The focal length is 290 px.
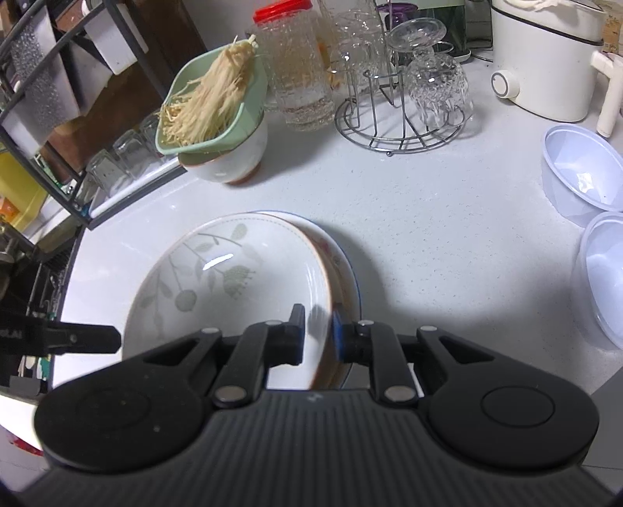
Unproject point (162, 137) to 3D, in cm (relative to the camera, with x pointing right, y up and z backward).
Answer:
(-18.5, 12.2, -29.7)

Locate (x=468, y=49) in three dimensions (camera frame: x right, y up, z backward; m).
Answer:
(0.272, 0.338, -0.379)

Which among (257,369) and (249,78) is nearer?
(257,369)

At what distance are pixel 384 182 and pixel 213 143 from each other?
17.4 centimetres

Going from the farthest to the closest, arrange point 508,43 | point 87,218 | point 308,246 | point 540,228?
point 87,218 → point 508,43 → point 540,228 → point 308,246

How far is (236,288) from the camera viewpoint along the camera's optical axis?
22.0 centimetres

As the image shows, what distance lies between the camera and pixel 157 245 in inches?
13.14

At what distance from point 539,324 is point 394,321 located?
0.392 feet

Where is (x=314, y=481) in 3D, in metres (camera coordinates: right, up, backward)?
(0.000, -0.037, -0.033)

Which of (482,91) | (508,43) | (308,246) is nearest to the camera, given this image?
(308,246)

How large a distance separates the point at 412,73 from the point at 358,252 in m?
0.186

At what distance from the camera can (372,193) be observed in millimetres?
281

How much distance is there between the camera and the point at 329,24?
0.311m

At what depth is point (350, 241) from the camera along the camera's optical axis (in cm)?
25.7

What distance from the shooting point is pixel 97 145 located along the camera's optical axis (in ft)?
1.307

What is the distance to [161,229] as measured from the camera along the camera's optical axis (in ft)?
1.150

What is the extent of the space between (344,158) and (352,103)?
11.2 centimetres

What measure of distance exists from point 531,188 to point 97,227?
658 mm

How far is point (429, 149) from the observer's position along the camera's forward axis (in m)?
0.294

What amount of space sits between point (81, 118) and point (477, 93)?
2.141ft

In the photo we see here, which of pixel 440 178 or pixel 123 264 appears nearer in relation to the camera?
pixel 440 178

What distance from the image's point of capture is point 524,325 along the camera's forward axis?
6.66 inches

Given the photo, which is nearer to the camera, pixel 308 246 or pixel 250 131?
pixel 308 246
